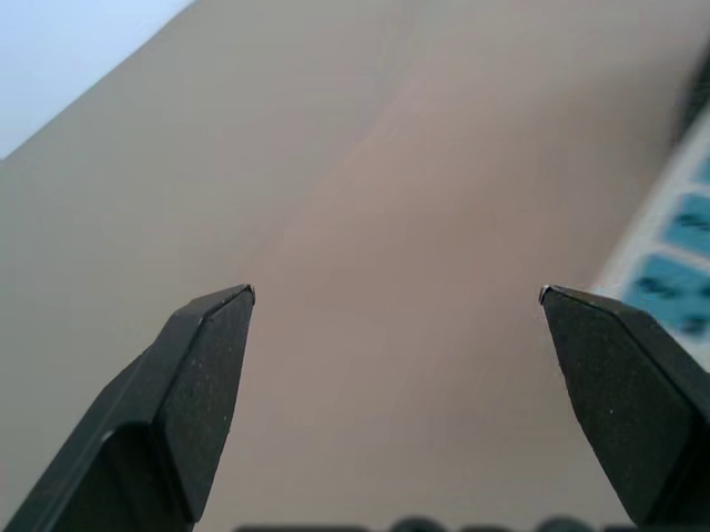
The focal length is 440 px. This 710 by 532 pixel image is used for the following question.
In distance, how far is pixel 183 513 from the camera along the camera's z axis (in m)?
0.068

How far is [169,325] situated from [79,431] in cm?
2.1

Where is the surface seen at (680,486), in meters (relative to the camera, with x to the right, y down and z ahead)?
(0.047, 0.031, 0.062)

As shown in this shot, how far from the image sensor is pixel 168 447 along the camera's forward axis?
6.0 centimetres

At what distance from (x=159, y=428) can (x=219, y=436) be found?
2.2 cm

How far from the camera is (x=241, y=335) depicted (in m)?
0.097

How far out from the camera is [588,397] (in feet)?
0.277

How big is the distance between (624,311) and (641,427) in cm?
2.0

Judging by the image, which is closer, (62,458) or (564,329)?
(62,458)

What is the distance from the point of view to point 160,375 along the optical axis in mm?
64

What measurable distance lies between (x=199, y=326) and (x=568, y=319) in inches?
2.93

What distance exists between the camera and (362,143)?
365 millimetres

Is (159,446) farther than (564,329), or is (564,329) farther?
(564,329)

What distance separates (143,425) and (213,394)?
1.9 cm

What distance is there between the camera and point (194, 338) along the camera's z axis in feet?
0.234

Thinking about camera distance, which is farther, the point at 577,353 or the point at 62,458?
the point at 577,353

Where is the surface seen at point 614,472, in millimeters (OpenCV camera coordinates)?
(45, 36, 76)

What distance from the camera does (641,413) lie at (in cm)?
6.8

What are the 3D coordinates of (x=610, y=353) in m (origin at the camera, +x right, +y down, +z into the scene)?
(0.045, 0.015, 0.077)

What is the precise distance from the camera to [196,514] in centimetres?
7.0
